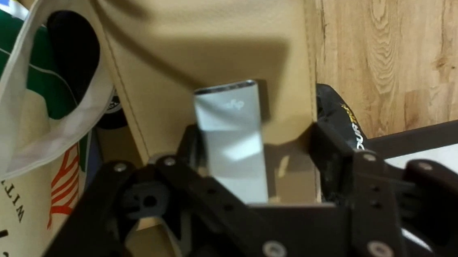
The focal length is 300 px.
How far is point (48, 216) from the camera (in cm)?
25.9
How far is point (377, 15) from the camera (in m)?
0.82
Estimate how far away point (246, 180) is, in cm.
16.3
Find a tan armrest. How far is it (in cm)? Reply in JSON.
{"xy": [200, 9], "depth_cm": 13.2}
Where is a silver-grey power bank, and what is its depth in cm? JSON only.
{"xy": [231, 124], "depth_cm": 14.8}
